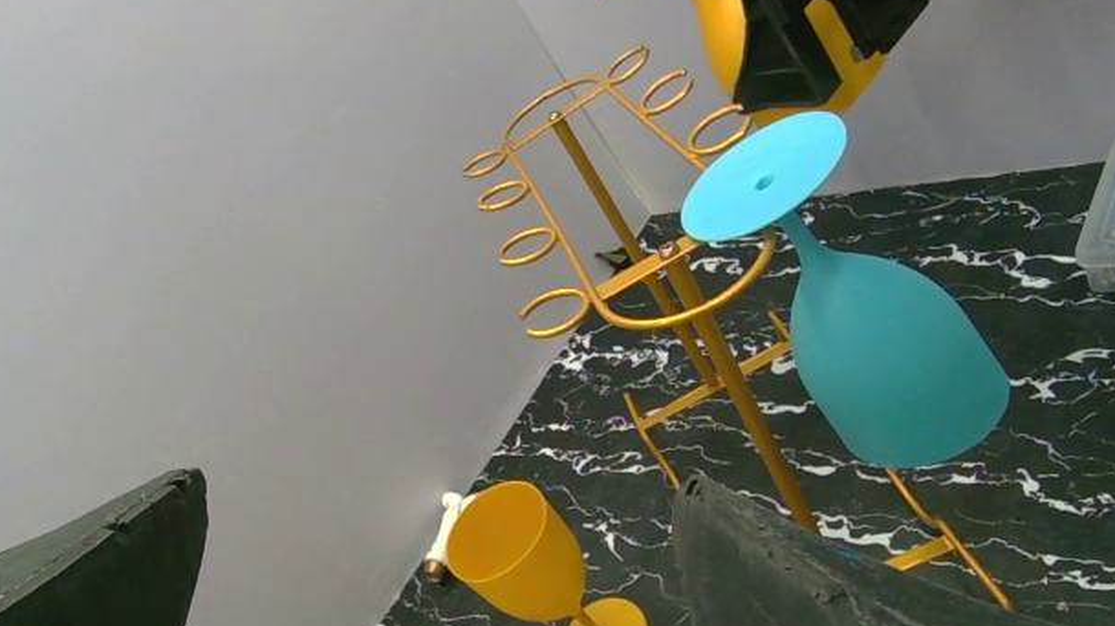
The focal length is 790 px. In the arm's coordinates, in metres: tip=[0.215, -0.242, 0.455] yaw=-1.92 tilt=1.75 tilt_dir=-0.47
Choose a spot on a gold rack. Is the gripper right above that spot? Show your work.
Gold rack: at (660, 269)
Going straight down, the gripper lands: below the picture
Offset right in the picture ≈ 0.042 m
Offset up in the picture ≈ 0.208 m
Picture right, in the arm's axes = (cos(yaw), sin(yaw)) = (cos(-1.92), sin(-1.92)) = (-0.342, -0.940)
Picture up, in the arm's axes = (-sin(yaw), cos(yaw)) = (0.940, -0.342)
Move = offset right × picture right + offset up × picture up = 0.042 × (-0.342, -0.940) + 0.208 × (0.940, -0.342) = (0.181, -0.111) m
Target = tip + move = (0.215, -0.242) + (0.181, -0.111) = (0.396, -0.353) m
Distance to move = √(0.181² + (-0.111)²) = 0.212 m
Lined up (within 0.02 m)? 0.212 ≥ 0.02, so no
